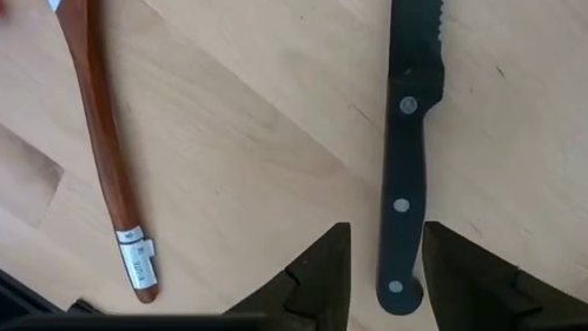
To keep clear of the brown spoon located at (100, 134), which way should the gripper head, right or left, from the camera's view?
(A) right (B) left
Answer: A
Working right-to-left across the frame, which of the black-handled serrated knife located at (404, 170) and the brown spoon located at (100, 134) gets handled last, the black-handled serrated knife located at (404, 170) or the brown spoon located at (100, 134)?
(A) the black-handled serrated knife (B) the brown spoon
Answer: B
